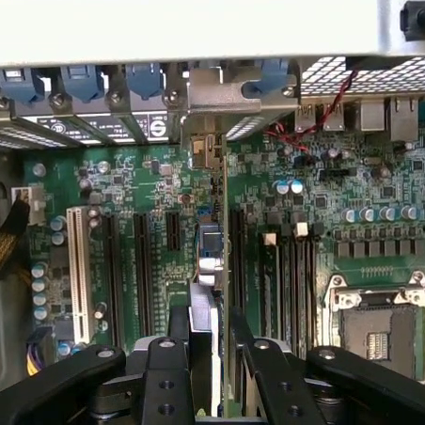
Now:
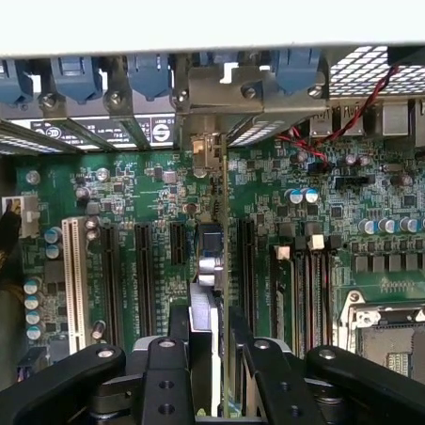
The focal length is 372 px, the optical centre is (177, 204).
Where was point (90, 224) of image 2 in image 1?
[93, 213]
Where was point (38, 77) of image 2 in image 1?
[48, 79]
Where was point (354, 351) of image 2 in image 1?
[336, 331]
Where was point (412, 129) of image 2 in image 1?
[388, 125]
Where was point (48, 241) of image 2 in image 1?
[53, 228]
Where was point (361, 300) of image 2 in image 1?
[343, 284]
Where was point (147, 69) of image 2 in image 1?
[142, 73]
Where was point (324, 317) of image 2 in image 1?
[309, 299]
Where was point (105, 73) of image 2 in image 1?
[106, 76]
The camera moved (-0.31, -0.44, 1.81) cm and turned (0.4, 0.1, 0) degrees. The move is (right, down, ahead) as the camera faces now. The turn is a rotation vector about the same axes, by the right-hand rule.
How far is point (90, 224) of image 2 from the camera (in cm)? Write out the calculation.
Same point in image 1: (93, 213)
Lens distortion: small
Without the rotation = (93, 213) rotated by (-0.4, -0.1, 0) degrees = (92, 216)
Parallax in y = 216 − 224 = -8 px, too small to triangulate
Depth ≈ 21.5 cm
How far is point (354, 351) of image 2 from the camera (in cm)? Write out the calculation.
Same point in image 1: (336, 331)
Lens distortion: small
Without the rotation = (336, 331) rotated by (-0.4, -0.1, 0) degrees = (336, 334)
Parallax in x = 336 − 354 = -18 px
Pixels from centre = 336 − 177 = 159 px
Depth = (focal length × move right − pixels from centre × move ahead) ÷ parallax = (372 × (-0.31) − 159 × 1.81) ÷ (-18) = (-115.32 − 287.79) ÷ (-18) = -403.11 ÷ (-18) = 22.4 cm
